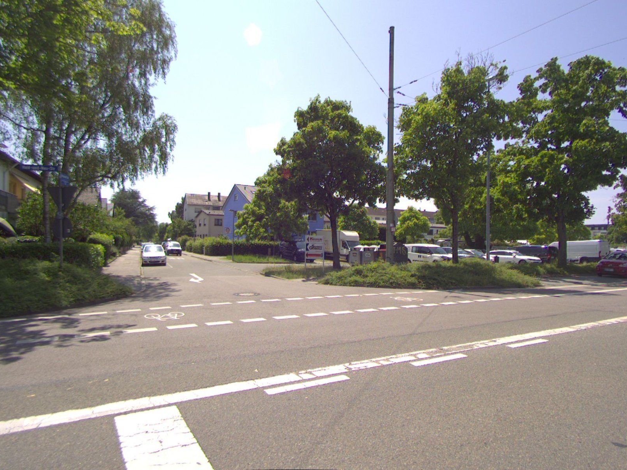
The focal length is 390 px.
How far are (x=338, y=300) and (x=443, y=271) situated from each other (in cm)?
755

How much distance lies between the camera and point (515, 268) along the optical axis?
1807cm

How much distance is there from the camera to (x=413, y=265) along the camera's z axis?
1595 cm

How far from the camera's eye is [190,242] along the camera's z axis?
200 feet

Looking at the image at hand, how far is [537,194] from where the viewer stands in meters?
23.2

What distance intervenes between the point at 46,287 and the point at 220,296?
408 centimetres

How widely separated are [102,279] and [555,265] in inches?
922

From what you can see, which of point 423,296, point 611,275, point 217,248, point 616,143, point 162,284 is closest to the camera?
point 423,296

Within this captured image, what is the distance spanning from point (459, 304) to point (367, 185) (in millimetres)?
15025

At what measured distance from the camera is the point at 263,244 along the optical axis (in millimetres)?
45688

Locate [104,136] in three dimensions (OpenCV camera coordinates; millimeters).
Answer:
(-8348, -3799, 15090)

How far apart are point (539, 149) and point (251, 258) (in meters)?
22.5

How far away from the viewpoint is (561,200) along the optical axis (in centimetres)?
2260

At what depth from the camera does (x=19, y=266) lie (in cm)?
953

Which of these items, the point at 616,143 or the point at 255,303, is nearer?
the point at 255,303

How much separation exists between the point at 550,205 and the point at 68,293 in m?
28.0

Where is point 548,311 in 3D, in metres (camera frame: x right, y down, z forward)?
(5.17, 1.63, 8.77)

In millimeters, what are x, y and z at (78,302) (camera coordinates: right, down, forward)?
(-5812, 1600, 9276)

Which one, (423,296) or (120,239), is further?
(120,239)

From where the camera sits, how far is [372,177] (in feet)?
78.2

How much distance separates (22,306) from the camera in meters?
8.01

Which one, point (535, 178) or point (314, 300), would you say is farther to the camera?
point (535, 178)

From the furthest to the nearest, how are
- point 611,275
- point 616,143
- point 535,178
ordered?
point 535,178
point 611,275
point 616,143
